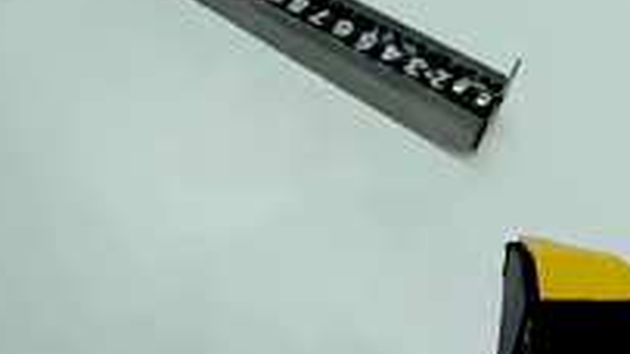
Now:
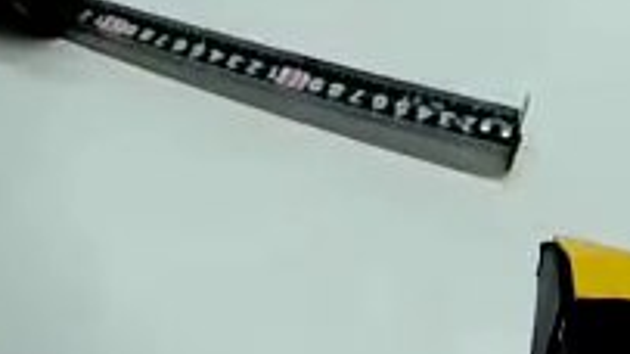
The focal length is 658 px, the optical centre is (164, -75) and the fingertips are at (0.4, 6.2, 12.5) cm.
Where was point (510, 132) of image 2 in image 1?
[487, 100]
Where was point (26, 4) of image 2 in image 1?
out of view
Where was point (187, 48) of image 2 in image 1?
out of view
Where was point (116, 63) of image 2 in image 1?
out of view
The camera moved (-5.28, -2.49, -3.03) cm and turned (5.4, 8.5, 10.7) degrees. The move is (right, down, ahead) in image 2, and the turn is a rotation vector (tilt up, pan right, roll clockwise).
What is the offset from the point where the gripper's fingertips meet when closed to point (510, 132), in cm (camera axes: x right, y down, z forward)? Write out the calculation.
Same point in image 1: (487, 100)
Lens distortion: too large to triangulate
Depth by eye: about 22.5 cm
Right of the camera: about 13.6 cm
Down from the camera: about 8.2 cm
From the fingertips = (right, down, depth) - fingertips = (13.6, 8.2, 22.5) - (0.4, 6.2, 12.5) = (13.2, 2.0, 10.0) cm
Is that point where the fingertips would close? no
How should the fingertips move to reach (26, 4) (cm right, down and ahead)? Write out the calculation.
Same point in image 1: out of view, so can't triangulate
Depth by eye: about 33.5 cm
Right of the camera: about -7.2 cm
Down from the camera: about 4.1 cm
From the fingertips = (right, down, depth) - fingertips = (-7.2, 4.1, 33.5) - (0.4, 6.2, 12.5) = (-7.6, -2.1, 21.0) cm
Is that point where the fingertips would close? no
